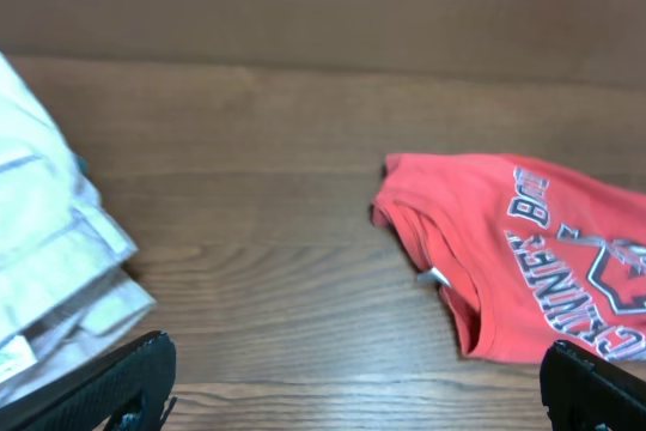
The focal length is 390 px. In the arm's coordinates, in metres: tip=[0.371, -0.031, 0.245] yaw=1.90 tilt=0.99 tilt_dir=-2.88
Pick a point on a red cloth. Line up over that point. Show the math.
Red cloth: at (581, 261)
Spot straight below the gripper: (325, 415)
Gap right in the picture ≈ 0.235 m
Gap up in the picture ≈ 0.133 m
Picture right, in the arm's axes = (cos(yaw), sin(yaw)) = (cos(1.90), sin(1.90)) = (-0.323, 0.946)
Picture up, in the arm's axes = (-sin(yaw), cos(yaw)) = (-0.946, -0.323)
Move = gap right · picture right + gap up · picture up = 0.235 · (-0.323, 0.946) + 0.133 · (-0.946, -0.323) = (-0.202, 0.179) m
New position = tip + move = (0.371, -0.031) + (-0.202, 0.179) = (0.169, 0.148) m
Distance to move = √((-0.202)² + 0.179²) = 0.270 m
Lined up before the move (within 0.02 m)? 0.270 ≥ 0.02, so no
